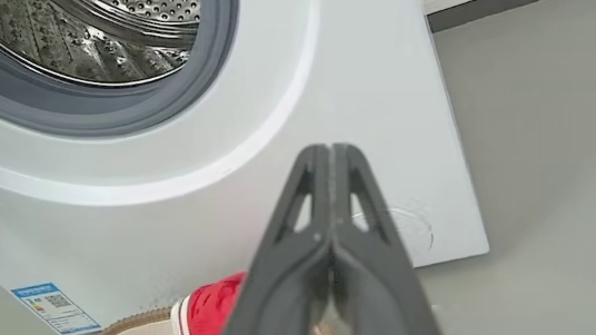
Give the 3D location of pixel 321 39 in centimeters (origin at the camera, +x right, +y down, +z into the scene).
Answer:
(1.9, -11.0, 46.4)

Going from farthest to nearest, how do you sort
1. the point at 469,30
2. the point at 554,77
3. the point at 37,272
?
the point at 469,30 → the point at 554,77 → the point at 37,272

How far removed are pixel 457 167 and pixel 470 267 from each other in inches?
7.10

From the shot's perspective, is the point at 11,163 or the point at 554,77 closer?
the point at 11,163

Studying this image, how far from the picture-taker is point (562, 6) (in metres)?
0.993

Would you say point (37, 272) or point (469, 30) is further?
point (469, 30)

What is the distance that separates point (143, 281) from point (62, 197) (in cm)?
15.4

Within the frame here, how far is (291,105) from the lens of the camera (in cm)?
51.4

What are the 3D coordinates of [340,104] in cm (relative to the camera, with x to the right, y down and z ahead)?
(3.9, -6.0, 50.7)

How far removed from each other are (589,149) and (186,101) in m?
0.542

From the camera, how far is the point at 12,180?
62.0cm

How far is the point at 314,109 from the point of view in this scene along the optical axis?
0.514 metres

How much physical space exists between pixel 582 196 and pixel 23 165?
26.19 inches

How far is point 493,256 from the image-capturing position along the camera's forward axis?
675 millimetres

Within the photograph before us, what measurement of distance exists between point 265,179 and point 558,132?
0.457m

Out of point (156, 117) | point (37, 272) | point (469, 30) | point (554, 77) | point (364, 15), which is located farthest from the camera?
point (469, 30)

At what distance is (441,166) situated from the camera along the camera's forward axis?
0.553m

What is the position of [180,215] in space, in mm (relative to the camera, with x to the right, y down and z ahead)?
(-131, 52, 622)

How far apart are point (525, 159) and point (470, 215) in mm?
221

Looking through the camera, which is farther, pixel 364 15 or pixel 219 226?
pixel 219 226

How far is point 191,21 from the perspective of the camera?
864 millimetres

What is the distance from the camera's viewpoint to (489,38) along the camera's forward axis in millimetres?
1009

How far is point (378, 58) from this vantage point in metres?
0.473
